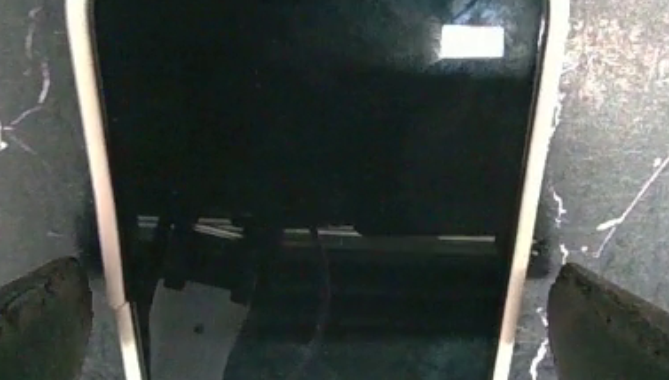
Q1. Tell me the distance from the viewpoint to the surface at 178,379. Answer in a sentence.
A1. The camera sees the surface at 178,379 at a depth of 155 mm.

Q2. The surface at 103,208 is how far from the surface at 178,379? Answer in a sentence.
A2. Measured point to point, the surface at 178,379 and the surface at 103,208 are 42 mm apart.

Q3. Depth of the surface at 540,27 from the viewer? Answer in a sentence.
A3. The surface at 540,27 sits 117 mm from the camera.

